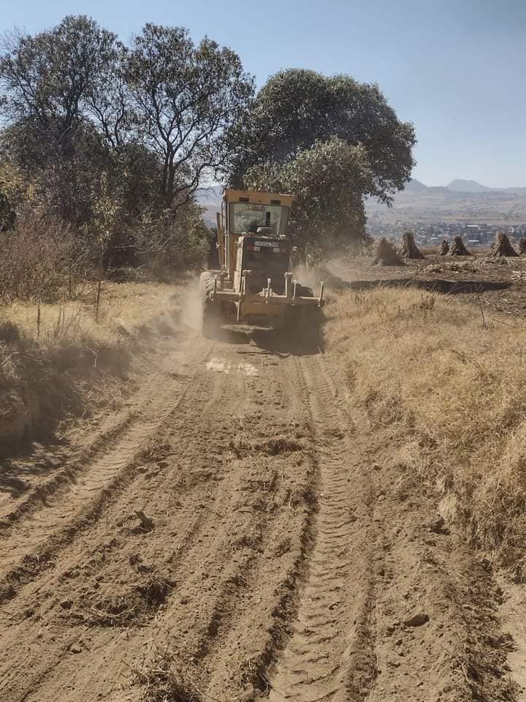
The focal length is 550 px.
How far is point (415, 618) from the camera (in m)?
3.71
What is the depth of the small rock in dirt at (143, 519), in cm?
475.8
